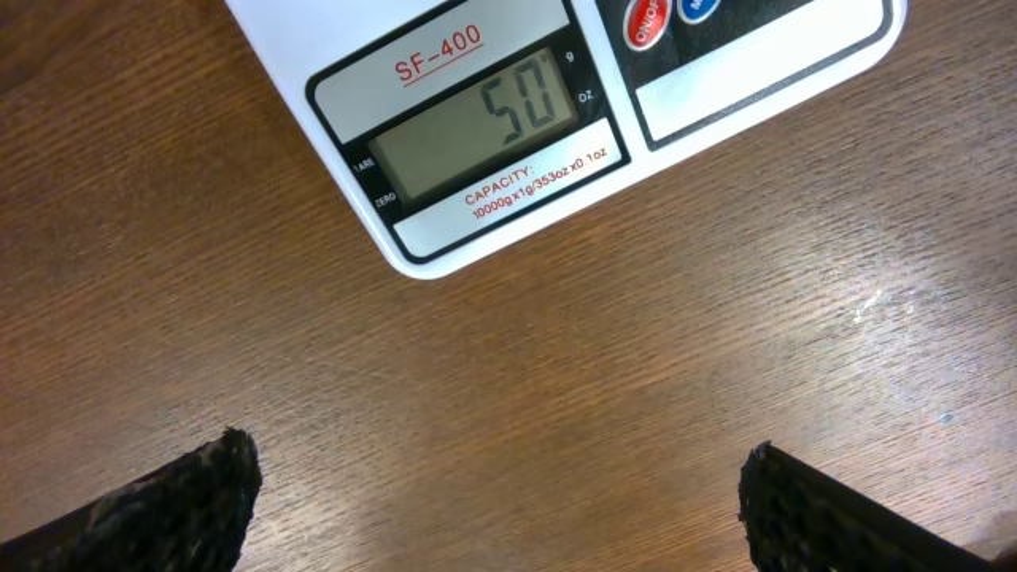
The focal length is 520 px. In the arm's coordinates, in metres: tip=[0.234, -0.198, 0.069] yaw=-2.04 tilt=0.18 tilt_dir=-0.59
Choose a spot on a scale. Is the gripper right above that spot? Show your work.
Scale: at (488, 110)
Where the gripper would land: (503, 322)
Offset right in the image ≈ -0.005 m
Offset up in the image ≈ 0.066 m
Image right, in the arm's axes = (cos(yaw), sin(yaw)) = (cos(-2.04), sin(-2.04)) = (-0.452, -0.892)
Image up, in the arm's axes = (-sin(yaw), cos(yaw)) = (0.892, -0.452)
Move = offset right × image right + offset up × image up = -0.005 × (-0.452, -0.892) + 0.066 × (0.892, -0.452) = (0.061, -0.025) m
Target = tip + move = (0.234, -0.198) + (0.061, -0.025) = (0.295, -0.223) m
Distance to move = √(0.061² + (-0.025)²) = 0.066 m
Lined up (within 0.02 m)? 0.066 ≥ 0.02, so no
